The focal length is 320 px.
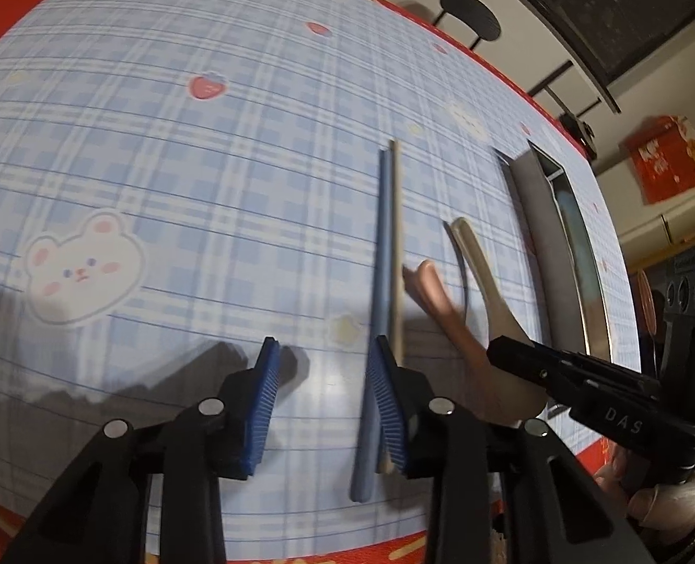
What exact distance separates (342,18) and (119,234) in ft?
1.103

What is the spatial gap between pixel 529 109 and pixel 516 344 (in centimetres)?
54.1

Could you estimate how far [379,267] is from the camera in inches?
7.43

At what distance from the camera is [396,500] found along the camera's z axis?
15.0cm

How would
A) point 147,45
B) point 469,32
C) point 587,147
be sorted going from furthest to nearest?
point 587,147, point 469,32, point 147,45

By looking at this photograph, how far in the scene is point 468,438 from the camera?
65 mm

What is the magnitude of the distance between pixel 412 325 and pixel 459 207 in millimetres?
116

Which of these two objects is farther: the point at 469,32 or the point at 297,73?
the point at 469,32

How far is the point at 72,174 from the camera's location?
0.377 feet

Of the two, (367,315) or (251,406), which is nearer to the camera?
(251,406)

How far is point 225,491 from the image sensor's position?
11.4cm

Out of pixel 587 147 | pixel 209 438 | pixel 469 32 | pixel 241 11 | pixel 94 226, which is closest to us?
pixel 209 438

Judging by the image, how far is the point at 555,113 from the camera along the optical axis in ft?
4.224

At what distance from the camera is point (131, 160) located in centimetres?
13.4

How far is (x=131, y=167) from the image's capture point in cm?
13.4

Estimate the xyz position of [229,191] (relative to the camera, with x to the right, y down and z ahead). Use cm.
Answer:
(-6.2, -4.8, 15.8)

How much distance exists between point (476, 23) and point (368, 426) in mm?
1208

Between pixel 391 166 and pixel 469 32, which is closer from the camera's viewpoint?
pixel 391 166

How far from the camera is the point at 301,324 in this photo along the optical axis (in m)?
0.156

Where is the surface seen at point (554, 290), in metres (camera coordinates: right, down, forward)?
(0.203, 0.010, 0.269)

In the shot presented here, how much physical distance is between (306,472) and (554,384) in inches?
5.19

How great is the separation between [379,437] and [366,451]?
10 millimetres

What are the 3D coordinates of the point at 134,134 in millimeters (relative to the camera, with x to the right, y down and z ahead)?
(-119, -82, 137)
